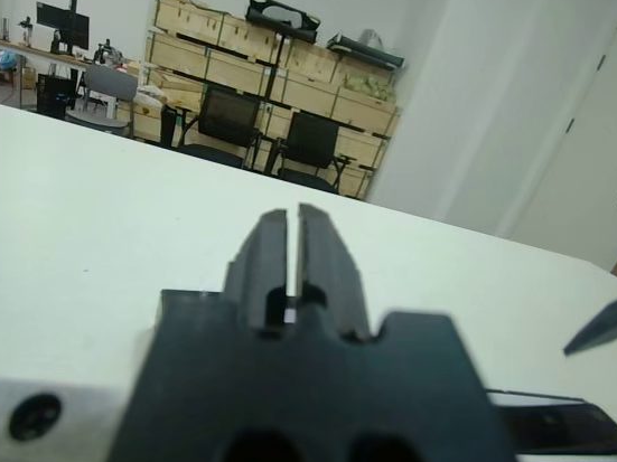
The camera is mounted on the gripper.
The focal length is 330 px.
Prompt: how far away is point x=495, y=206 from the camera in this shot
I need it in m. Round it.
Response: 3.05

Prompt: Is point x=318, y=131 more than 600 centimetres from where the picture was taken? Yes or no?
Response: No.

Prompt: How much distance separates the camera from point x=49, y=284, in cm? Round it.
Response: 20

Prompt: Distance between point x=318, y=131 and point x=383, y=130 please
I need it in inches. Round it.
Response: 29

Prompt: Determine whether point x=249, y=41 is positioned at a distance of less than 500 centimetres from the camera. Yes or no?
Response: Yes.

